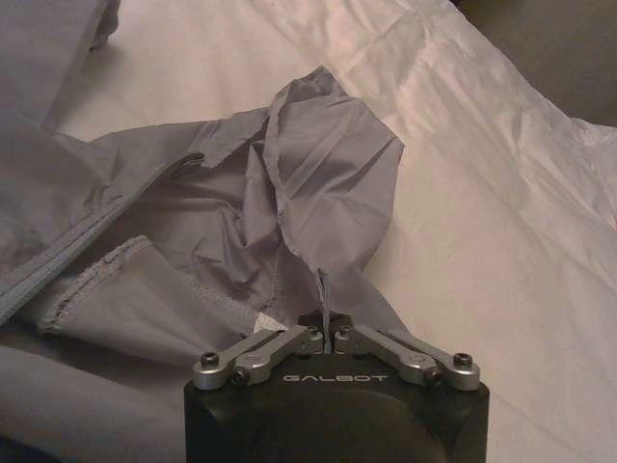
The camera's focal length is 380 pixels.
**Question:** If I'm looking through this camera, how far away is pixel (39,55)?
Options: 14.1 cm | 24.1 cm | 70.5 cm | 41.2 cm
**Answer:** 24.1 cm

**Question:** How far apart, point to point, are pixel (330,186) and the clothes at (318,174)?
**Answer:** 1.5 cm

**Question:** Tell me the distance between the camera and pixel (141,179).
Options: 22.0 cm | 41.4 cm | 78.0 cm
**Answer:** 22.0 cm

**Question:** What is the distance between the camera and the clothes at (318,174)?
Options: 32.0 cm | 15.1 cm | 7.1 cm | 3.3 cm
**Answer:** 32.0 cm

